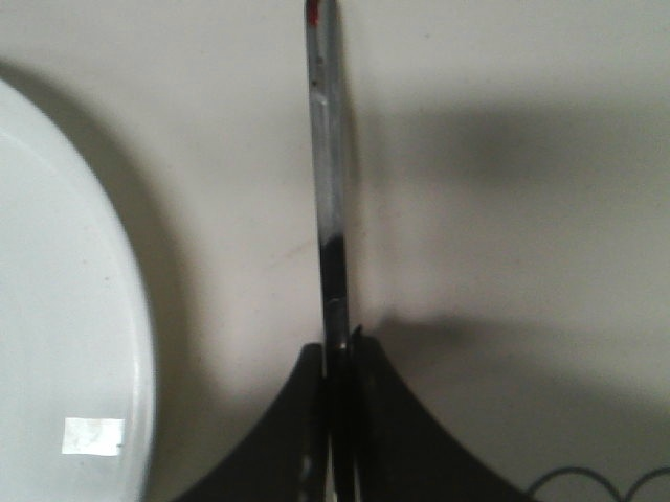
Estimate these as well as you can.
### what's the forward distance to the white plate at <75, 326> from the fingertips along the approach axis
Answer in mm. Answer in JSON.
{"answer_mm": 21}

### hmm, the white plate at <75, 326>... left of my hand or right? Answer in JSON.
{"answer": "left"}

